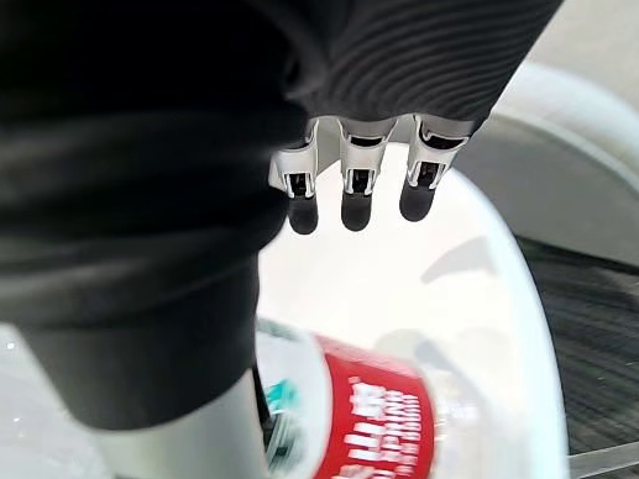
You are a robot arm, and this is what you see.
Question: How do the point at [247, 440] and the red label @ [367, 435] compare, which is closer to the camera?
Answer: The point at [247, 440] is the nearer one.

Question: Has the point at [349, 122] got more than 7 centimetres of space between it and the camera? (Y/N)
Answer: Y.

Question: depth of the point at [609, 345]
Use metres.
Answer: Around 0.589 metres.

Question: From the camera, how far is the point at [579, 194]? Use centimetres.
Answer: That's 33.4 centimetres.

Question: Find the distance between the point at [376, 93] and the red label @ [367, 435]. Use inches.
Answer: About 4.1 inches.

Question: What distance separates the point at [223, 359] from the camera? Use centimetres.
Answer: That's 6.4 centimetres.

